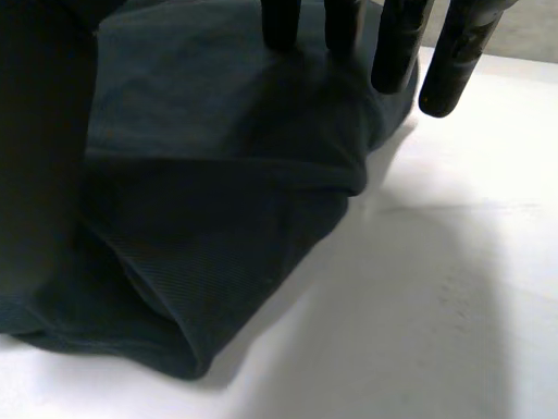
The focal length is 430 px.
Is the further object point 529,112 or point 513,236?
point 529,112

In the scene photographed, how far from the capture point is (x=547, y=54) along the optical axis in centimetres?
57.1

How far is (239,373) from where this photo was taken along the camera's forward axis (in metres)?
0.114

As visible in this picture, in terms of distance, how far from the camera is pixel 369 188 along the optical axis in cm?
21.1

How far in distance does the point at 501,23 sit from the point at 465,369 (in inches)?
23.47

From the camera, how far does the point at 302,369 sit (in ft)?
0.382

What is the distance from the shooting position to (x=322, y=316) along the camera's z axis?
0.441 ft

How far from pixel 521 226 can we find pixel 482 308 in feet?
0.214

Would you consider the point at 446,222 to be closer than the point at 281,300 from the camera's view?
No

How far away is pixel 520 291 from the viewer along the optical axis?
0.152 m

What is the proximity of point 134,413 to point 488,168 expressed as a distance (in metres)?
0.217

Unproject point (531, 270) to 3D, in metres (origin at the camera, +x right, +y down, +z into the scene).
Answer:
(0.093, 0.023, 0.162)

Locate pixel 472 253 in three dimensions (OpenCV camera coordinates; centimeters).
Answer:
(7.5, 1.7, 16.9)

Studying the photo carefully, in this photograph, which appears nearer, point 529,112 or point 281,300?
point 281,300

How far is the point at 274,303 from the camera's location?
0.138m

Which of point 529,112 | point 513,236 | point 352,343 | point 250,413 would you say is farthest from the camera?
point 529,112

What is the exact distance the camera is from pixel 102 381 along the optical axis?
0.355 feet

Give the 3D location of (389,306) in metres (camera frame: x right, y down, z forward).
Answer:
(0.036, 0.031, 0.140)

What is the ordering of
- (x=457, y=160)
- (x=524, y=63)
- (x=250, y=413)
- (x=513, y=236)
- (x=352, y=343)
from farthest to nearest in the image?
(x=524, y=63), (x=457, y=160), (x=513, y=236), (x=352, y=343), (x=250, y=413)

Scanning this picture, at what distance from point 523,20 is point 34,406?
668 millimetres

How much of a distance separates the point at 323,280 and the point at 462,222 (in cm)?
7.7

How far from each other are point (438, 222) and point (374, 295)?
6.1 centimetres

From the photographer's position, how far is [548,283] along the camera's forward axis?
15.6 cm
